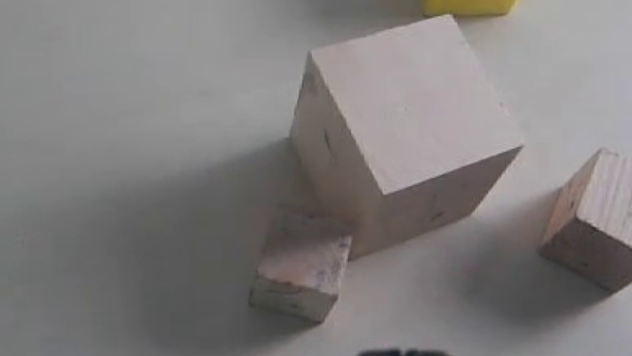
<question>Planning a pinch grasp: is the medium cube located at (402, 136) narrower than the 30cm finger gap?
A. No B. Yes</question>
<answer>B</answer>
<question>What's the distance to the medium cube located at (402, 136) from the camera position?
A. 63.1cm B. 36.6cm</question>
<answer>B</answer>
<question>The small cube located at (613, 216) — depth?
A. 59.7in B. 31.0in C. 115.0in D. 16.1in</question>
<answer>D</answer>
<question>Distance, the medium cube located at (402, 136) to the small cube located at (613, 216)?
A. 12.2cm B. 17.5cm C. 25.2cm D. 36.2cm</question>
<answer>A</answer>
